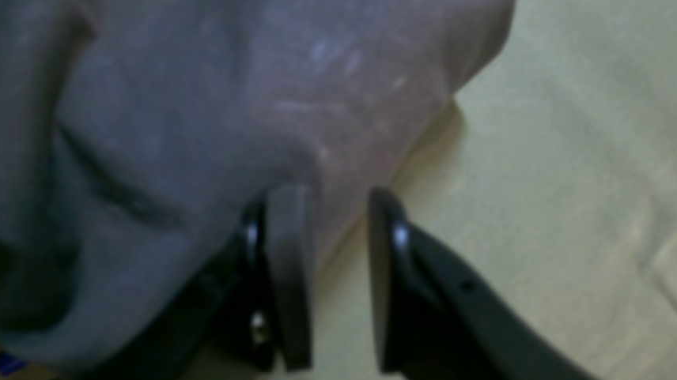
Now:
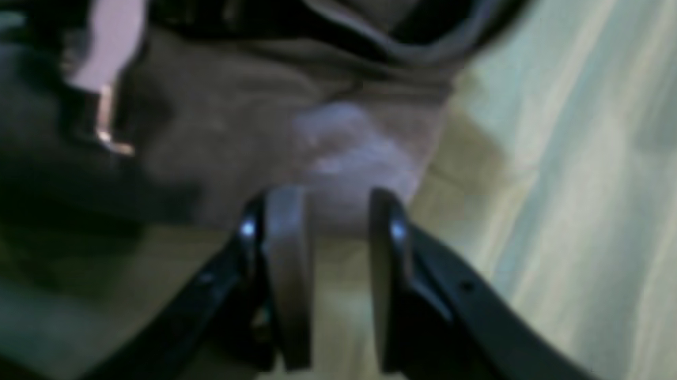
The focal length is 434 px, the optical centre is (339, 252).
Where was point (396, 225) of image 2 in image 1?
on the gripper
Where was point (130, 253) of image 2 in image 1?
[320, 293]
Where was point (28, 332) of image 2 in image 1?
hidden
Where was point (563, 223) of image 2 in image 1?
out of view
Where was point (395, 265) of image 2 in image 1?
on the gripper
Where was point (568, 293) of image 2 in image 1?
out of view
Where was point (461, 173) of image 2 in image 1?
out of view
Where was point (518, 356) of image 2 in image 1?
on the gripper
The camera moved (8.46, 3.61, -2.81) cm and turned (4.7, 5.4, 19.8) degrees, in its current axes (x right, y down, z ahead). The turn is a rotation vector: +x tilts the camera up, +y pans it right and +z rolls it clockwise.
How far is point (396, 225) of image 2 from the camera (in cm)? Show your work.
Match in image 1: it moves with the camera, so can't triangulate
Depth by eye ≈ 9.2 cm
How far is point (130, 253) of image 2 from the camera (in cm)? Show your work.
Match in image 1: (320, 293)
Lens distortion: small
Corrected for the turn = (320, 293) rotated by (-4.7, -5.4, -19.8) degrees = (301, 340)
Disparity in x = 301 − 130 = 171 px
Pixels from centre = 301 − 339 = -38 px
Depth = (focal length × move right − pixels from centre × move ahead) ÷ disparity = (434 × 8.46 − (-38) × (-2.81)) ÷ 171 = (3671.64 − 106.78) ÷ 171 = 3564.86 ÷ 171 = 20.8 cm
